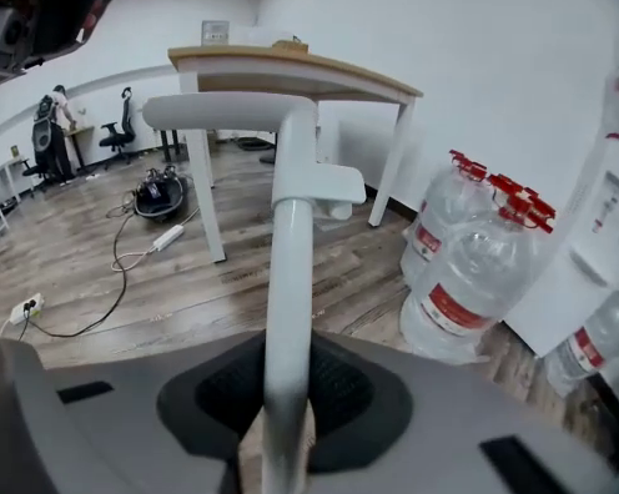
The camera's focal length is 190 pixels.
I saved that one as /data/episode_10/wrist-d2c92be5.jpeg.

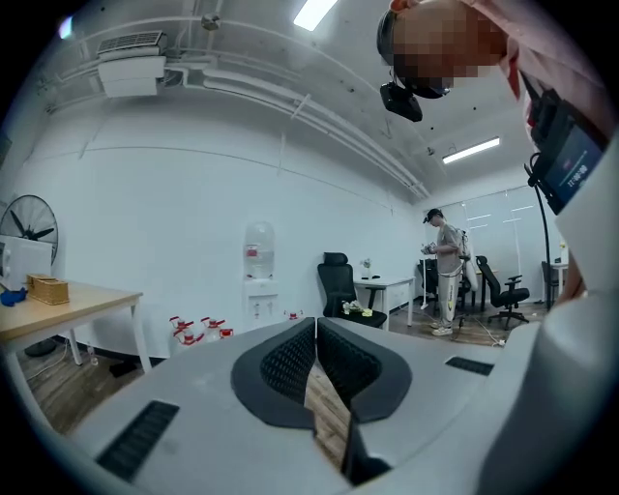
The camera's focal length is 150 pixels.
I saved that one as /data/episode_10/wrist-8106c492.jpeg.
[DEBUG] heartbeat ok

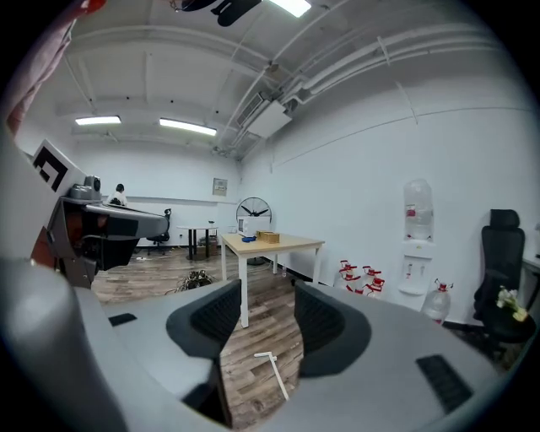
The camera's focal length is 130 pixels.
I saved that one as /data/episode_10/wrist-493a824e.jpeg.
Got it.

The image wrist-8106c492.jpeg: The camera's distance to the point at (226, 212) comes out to 122.5 cm.
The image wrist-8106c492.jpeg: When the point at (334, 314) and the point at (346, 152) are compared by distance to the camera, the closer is the point at (334, 314).
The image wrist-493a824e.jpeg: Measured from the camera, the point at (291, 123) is 217.2 cm away.
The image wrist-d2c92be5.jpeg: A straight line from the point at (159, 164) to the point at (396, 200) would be 261.1 cm long.
